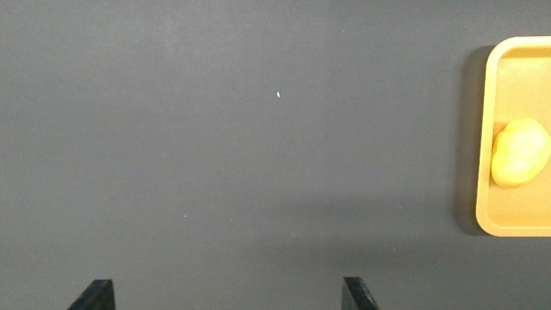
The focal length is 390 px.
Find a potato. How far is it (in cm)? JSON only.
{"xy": [519, 153], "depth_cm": 47.9}
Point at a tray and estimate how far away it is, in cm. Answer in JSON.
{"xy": [487, 212], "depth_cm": 51.6}
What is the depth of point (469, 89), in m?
0.524
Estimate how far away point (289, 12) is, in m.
0.520
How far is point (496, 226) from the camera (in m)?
0.517
